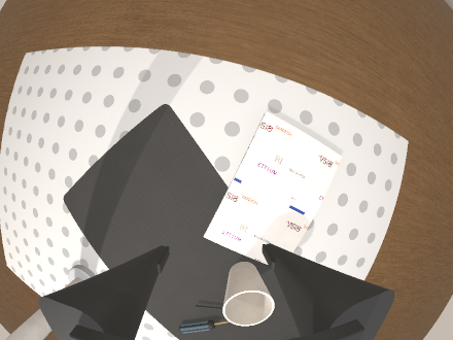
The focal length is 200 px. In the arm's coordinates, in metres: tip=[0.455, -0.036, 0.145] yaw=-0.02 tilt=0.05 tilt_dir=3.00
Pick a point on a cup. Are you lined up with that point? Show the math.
Cup: pixel (246, 303)
Going straight down, the gripper lands at: (220, 194)
Error right in the image: about 0.044 m
Error up in the image: about -0.178 m
Image right, in the arm's axes = (cos(yaw), sin(yaw)) = (cos(-0.02), sin(-0.02)) = (1.000, -0.020)
Image up, in the arm's axes = (-sin(yaw), cos(yaw)) = (0.020, 1.000)
Move = error right * image right + error up * image up = 0.044 * (1.000, -0.020) + (-0.178) * (0.020, 1.000) = (0.040, -0.179) m
Goal = tip + move = (0.455, -0.036) + (0.040, -0.179) = (0.495, -0.215) m
Length of the move = sqrt(0.040^2 + (-0.179)^2) = 0.183 m
Lined up (within 0.02 m)? 0.183 >= 0.02, so no
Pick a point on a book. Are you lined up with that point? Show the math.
Book: pixel (274, 191)
Going straight down, the gripper lands at: (220, 194)
Error right in the image: about 0.087 m
Error up in the image: about 0.005 m
Image right, in the arm's axes = (cos(yaw), sin(yaw)) = (cos(-0.02), sin(-0.02)) = (1.000, -0.020)
Image up, in the arm's axes = (-sin(yaw), cos(yaw)) = (0.020, 1.000)
Move = error right * image right + error up * image up = 0.087 * (1.000, -0.020) + 0.005 * (0.020, 1.000) = (0.087, 0.003) m
Goal = tip + move = (0.455, -0.036) + (0.087, 0.003) = (0.542, -0.033) m
Length of the move = sqrt(0.087^2 + 0.003^2) = 0.087 m
Lined up (within 0.02 m)? 0.087 >= 0.02, so no
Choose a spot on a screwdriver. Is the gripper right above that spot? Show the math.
Screwdriver: pixel (199, 326)
Going straight down, the gripper lands at: (220, 194)
Error right in the image: about -0.044 m
Error up in the image: about -0.280 m
Image right, in the arm's axes = (cos(yaw), sin(yaw)) = (cos(-0.02), sin(-0.02)) = (1.000, -0.020)
Image up, in the arm's axes = (-sin(yaw), cos(yaw)) = (0.020, 1.000)
Move = error right * image right + error up * image up = -0.044 * (1.000, -0.020) + (-0.280) * (0.020, 1.000) = (-0.050, -0.279) m
Goal = tip + move = (0.455, -0.036) + (-0.050, -0.279) = (0.405, -0.315) m
Length of the move = sqrt((-0.050)^2 + (-0.279)^2) = 0.283 m
Lined up (within 0.02 m)? 0.283 >= 0.02, so no
